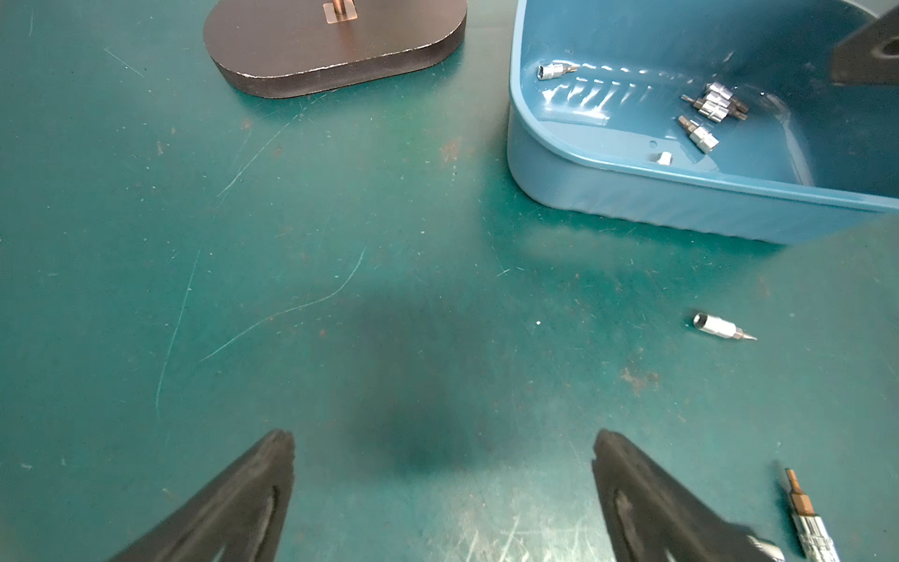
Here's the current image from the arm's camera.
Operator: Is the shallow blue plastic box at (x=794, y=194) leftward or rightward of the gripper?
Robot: right
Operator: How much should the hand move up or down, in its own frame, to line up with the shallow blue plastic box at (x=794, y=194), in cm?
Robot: 5.1 up
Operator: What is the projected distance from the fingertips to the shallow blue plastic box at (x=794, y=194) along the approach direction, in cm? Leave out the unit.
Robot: 9.0
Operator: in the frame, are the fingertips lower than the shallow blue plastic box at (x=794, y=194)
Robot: yes
